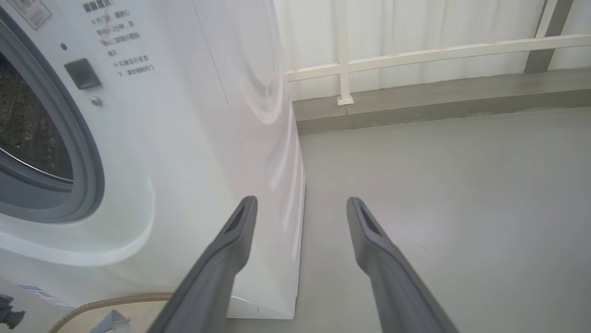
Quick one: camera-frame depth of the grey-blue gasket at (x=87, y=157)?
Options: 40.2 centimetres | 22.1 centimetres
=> 22.1 centimetres
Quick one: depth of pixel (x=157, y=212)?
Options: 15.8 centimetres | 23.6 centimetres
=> 23.6 centimetres
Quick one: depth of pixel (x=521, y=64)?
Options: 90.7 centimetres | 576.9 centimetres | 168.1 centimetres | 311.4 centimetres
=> 90.7 centimetres
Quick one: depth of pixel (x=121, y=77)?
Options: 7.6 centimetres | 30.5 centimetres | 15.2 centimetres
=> 15.2 centimetres
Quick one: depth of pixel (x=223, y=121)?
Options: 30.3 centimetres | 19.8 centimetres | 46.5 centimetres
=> 19.8 centimetres
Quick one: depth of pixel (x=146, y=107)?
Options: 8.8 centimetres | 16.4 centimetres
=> 16.4 centimetres
